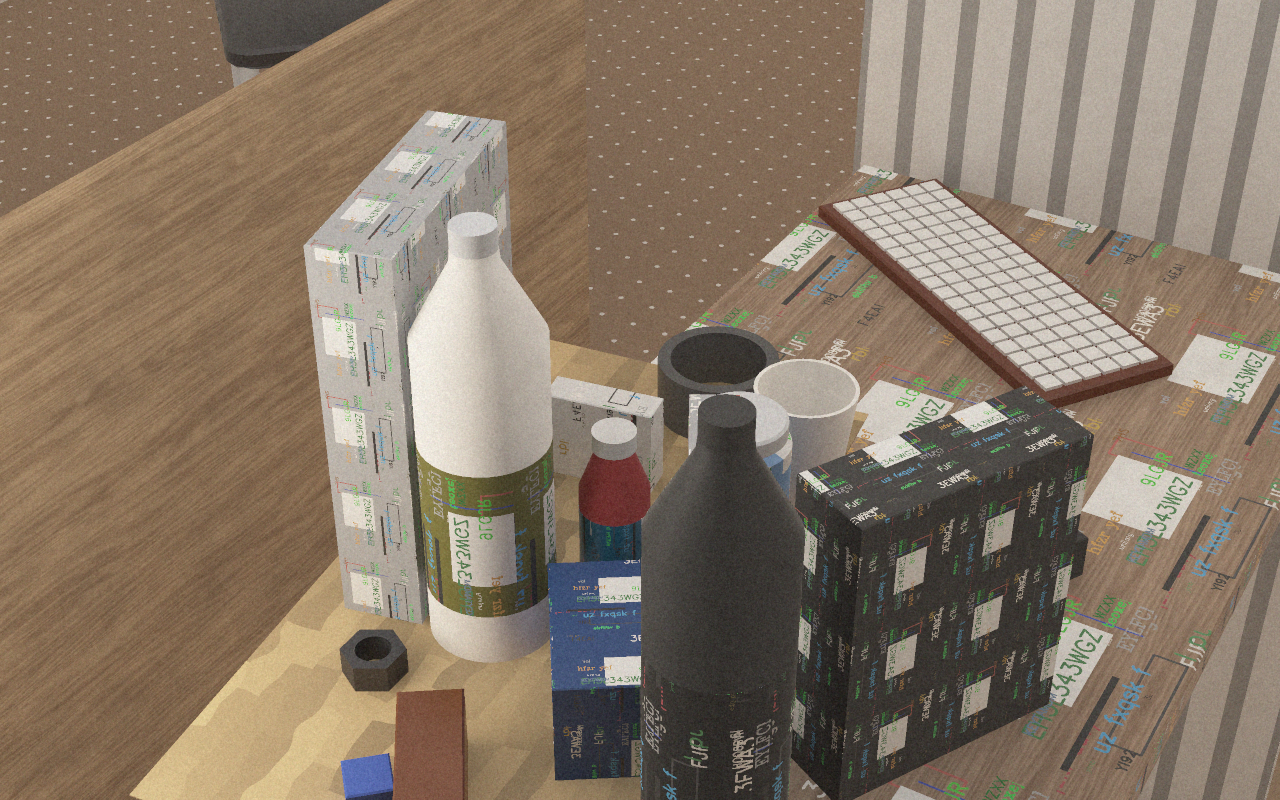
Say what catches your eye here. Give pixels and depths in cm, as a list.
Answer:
- bottle (484,451): 116.4 cm
- keyboard (994,294): 162.5 cm

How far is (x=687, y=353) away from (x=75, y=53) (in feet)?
8.54

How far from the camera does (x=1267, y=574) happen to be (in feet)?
6.07

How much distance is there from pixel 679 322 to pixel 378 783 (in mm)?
1832

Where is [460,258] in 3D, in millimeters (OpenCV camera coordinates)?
(-107, -84, 1121)

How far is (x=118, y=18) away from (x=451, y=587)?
296.9 cm

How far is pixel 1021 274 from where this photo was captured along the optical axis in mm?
1653

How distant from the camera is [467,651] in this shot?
1.26 meters

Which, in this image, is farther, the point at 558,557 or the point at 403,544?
the point at 558,557

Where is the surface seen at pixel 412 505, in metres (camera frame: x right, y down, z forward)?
(-0.149, 0.069, 1.236)

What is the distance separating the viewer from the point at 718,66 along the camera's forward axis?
3.70 m

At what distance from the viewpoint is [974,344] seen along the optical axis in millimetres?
1571

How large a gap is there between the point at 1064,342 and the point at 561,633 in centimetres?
59.2

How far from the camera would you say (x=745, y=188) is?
3286 mm

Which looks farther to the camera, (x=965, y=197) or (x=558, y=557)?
(x=965, y=197)

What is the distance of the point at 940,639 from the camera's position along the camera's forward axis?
1.13 meters

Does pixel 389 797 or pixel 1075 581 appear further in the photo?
pixel 1075 581

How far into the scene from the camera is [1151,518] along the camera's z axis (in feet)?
4.58
